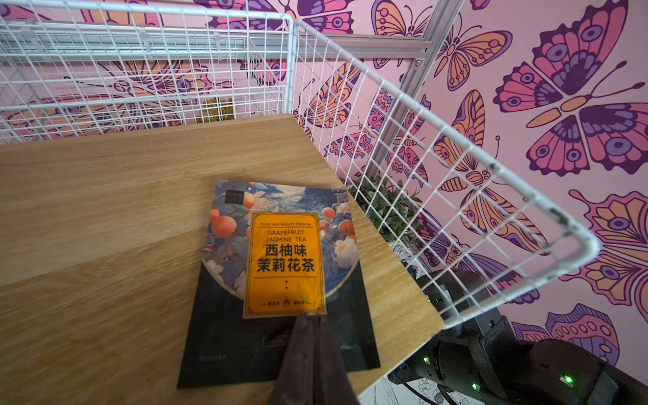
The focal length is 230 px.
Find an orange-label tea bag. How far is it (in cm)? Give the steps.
Location: (284, 262)
Edge pixels: (278, 213), (284, 314)
Size in the image = √((284 − 278)² + (314 − 213)²) = 101 px
Real size ≈ 4.6 cm
Distance = focal length × real size ÷ size in the image = 230 × 4.6 ÷ 101 = 10.5 cm
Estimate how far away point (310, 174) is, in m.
0.161
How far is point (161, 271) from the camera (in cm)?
10.2
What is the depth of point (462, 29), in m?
0.450
